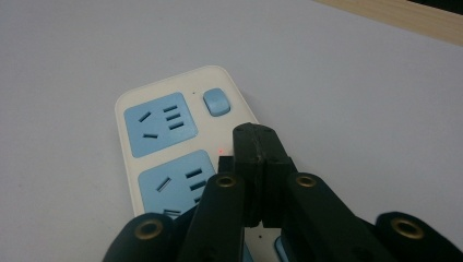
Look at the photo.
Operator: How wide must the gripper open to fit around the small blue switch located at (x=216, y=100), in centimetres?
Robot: The estimated width of the small blue switch located at (x=216, y=100) is 1.1cm.
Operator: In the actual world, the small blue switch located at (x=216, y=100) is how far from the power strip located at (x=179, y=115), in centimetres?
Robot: Between the small blue switch located at (x=216, y=100) and the power strip located at (x=179, y=115), the distance is 2.2cm.
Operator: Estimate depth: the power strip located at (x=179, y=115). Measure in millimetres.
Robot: The power strip located at (x=179, y=115) appears at a camera distance of 129mm.
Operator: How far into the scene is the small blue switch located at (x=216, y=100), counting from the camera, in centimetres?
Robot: The small blue switch located at (x=216, y=100) appears at a camera distance of 13.0cm.
